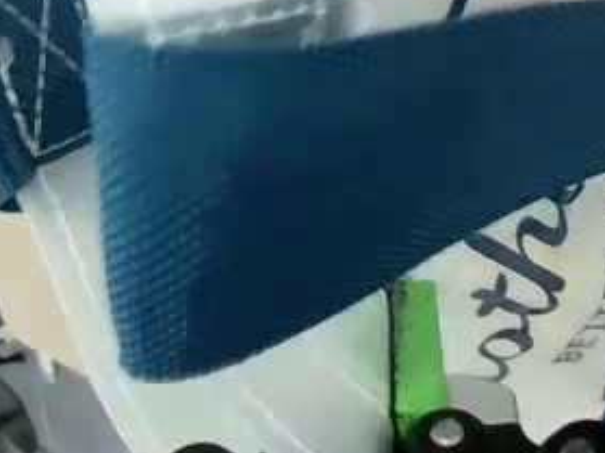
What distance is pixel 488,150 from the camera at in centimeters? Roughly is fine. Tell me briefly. 10 cm.
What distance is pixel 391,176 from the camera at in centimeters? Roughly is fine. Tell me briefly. 9 cm.
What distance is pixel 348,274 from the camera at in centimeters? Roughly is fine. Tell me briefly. 9 cm.
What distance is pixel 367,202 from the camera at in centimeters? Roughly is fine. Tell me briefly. 9 cm.
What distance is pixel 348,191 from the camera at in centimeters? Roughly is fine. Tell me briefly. 9 cm.
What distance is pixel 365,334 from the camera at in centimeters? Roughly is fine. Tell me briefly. 12 cm.
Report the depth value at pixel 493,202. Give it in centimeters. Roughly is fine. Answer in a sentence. Its depth is about 10 cm.
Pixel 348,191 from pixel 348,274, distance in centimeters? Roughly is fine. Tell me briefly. Straight line: 1 cm.
